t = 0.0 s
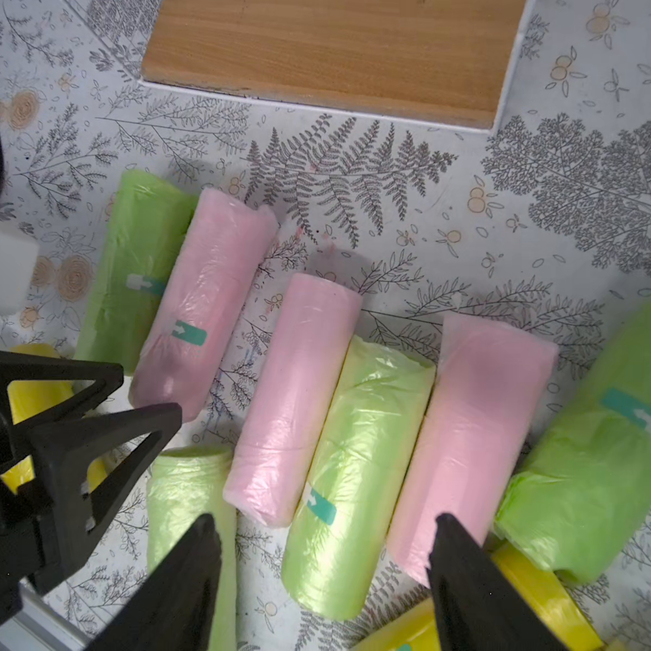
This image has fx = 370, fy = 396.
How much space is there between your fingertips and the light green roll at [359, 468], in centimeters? ~10.8 cm
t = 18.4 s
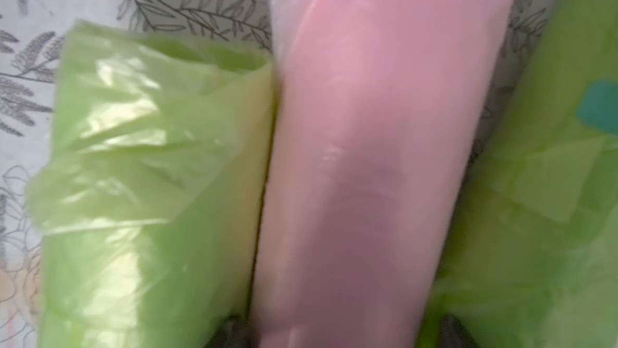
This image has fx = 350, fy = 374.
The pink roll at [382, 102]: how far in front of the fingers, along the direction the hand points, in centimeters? ~0.7 cm
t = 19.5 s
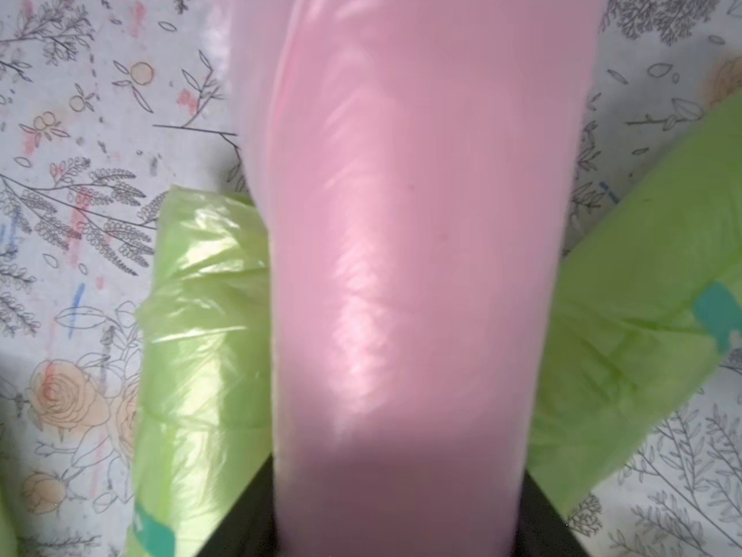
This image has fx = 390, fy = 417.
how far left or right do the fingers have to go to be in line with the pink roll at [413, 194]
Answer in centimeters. right: 0.3 cm
